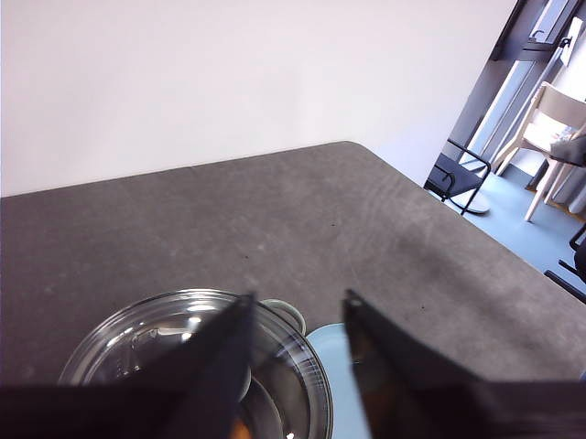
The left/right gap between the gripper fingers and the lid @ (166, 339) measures 0.137 metres to the left.
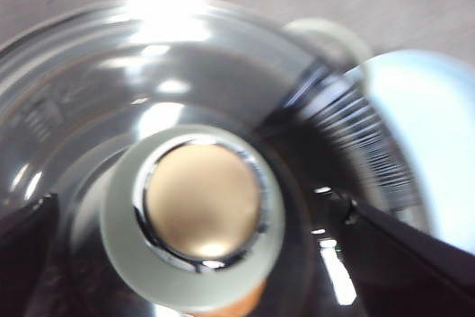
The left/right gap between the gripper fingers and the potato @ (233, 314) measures 0.015 metres to the right.
